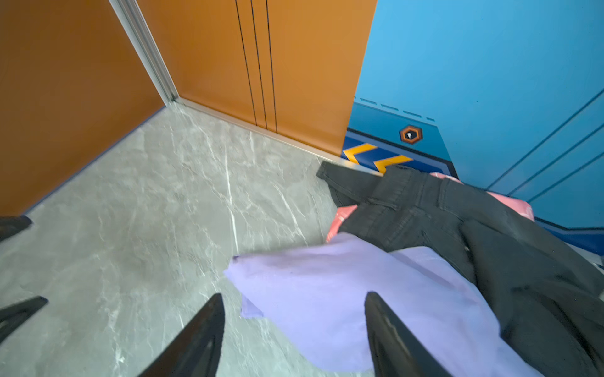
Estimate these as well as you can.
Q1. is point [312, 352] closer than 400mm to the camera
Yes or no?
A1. yes

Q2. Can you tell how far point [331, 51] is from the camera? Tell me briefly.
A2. That's 408mm.

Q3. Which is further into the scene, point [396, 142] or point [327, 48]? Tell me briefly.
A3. Point [396, 142] is more distant.

